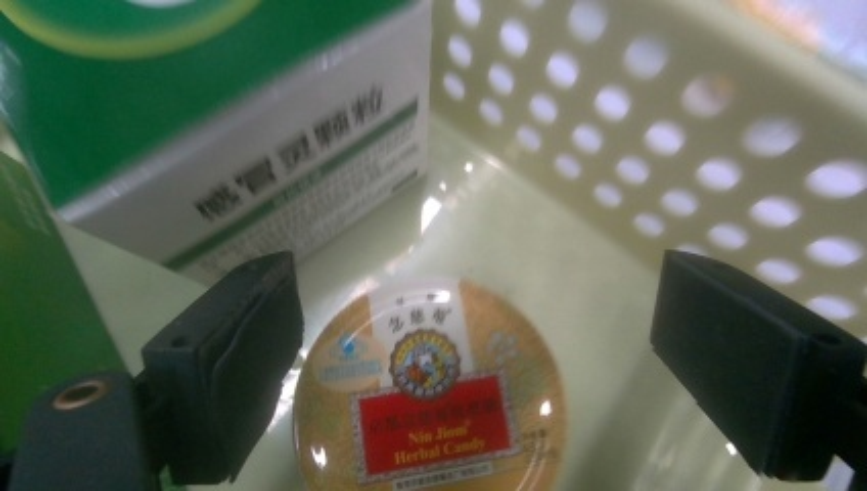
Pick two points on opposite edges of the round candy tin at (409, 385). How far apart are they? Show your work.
Physical size ~ 6.8 cm
Opposite edges: (297, 387), (558, 383)
Apparent size = sqrt((558 - 297)**2 + (387 - 383)**2) = 261 px
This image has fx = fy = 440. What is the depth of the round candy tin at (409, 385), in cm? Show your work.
Distance = focal length * physical size / apparent size = 440 * 6.8 / 261 = 11.5 cm
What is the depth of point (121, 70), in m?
0.083
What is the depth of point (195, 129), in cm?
8.2
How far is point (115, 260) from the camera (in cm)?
14.9
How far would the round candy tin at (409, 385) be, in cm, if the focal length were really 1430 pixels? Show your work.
Distance = focal length * physical size / apparent size = 1430 * 6.8 / 261 = 37.3 cm
